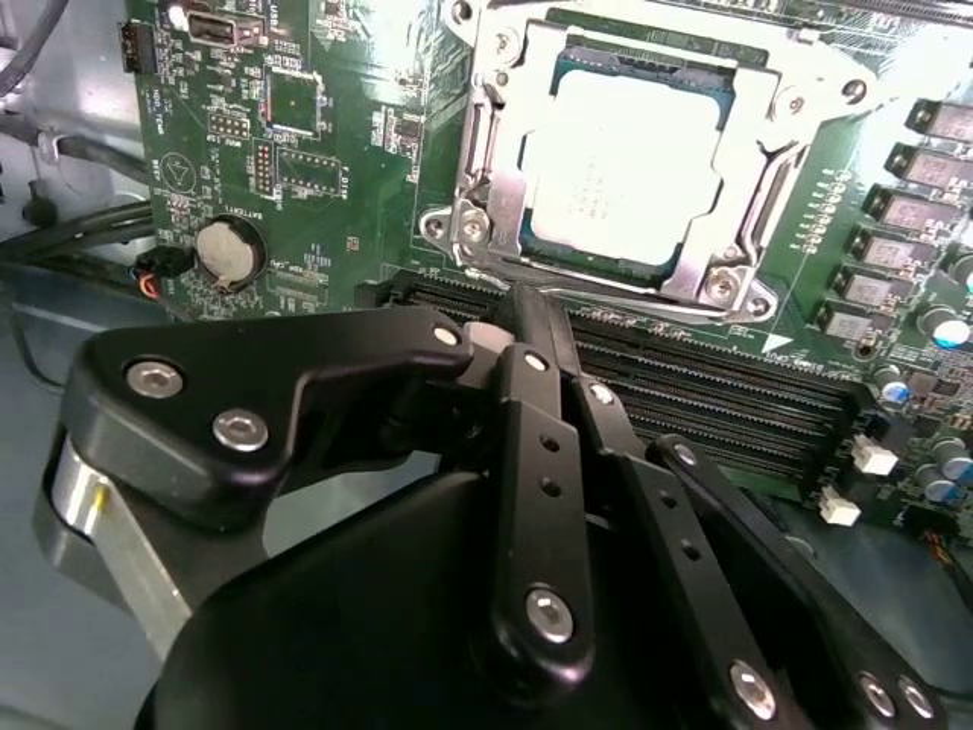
**Question:** Which would the camera see as farther away: the cpu or the green motherboard?
**Answer:** The green motherboard.

**Question:** How wide must the gripper open to fit around the cpu?
**Answer:** Roughly 4.8 centimeters.

